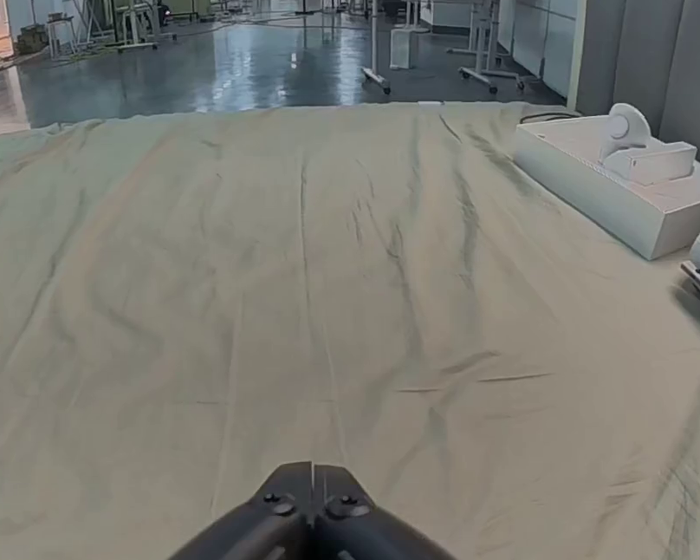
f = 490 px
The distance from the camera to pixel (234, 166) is 0.696 m.
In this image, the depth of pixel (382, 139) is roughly 0.802 m.
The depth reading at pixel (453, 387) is 0.365 m.
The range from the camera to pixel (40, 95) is 3.575 m.
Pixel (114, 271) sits 0.473 m from the camera.
